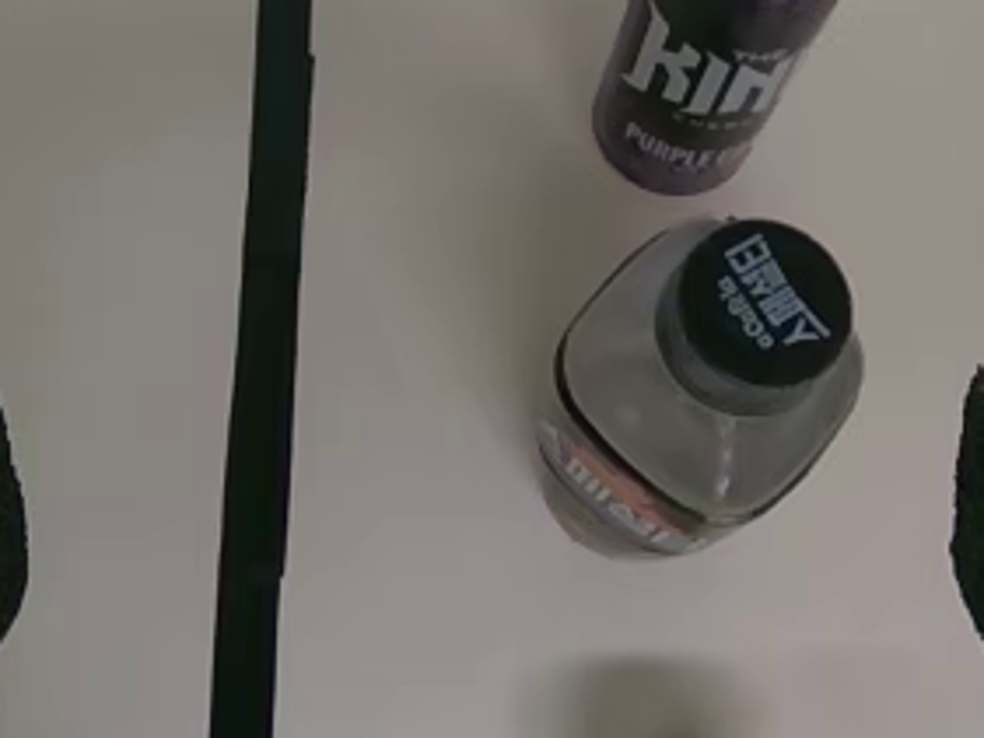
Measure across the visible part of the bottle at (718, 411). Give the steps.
True size ≈ 6.4 cm
Edge pixels: (600, 293), (793, 486)
Size in pixels = √((793 − 600)² + (486 − 293)²) = 273 px
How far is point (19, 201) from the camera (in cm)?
44.3
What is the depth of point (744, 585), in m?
0.438
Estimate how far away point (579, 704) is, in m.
0.419
